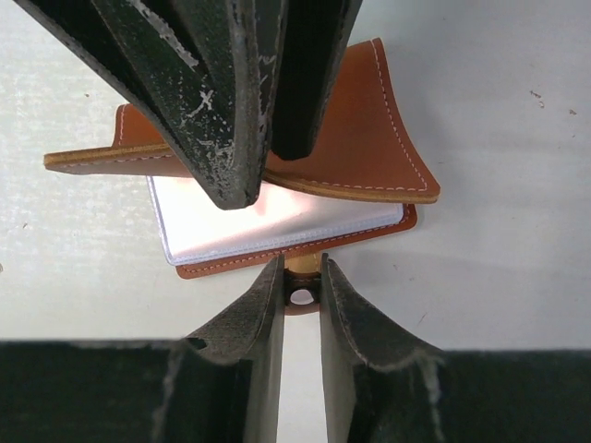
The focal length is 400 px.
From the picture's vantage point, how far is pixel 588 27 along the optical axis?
0.481ft

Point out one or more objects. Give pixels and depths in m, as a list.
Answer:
- card holder [373,129]: 0.130 m

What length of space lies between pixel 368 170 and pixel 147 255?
11.3 cm

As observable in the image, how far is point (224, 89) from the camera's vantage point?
7.4 cm

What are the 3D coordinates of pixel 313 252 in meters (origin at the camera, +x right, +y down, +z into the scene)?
(0.008, 0.013, 0.166)

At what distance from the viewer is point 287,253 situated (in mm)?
163

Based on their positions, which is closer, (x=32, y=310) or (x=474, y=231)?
(x=474, y=231)

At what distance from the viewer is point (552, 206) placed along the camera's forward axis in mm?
160

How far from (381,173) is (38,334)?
181 millimetres

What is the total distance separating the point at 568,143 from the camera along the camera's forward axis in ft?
0.508

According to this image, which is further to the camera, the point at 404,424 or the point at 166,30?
the point at 166,30

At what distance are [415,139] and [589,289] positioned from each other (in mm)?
99

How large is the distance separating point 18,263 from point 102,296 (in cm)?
4.2

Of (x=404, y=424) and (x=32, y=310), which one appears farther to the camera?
(x=32, y=310)

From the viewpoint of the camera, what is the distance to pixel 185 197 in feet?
0.520

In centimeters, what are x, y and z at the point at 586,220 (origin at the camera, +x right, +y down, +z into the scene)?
(12.0, -0.1, 15.9)

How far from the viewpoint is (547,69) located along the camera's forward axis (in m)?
0.151

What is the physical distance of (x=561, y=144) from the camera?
15.5 cm
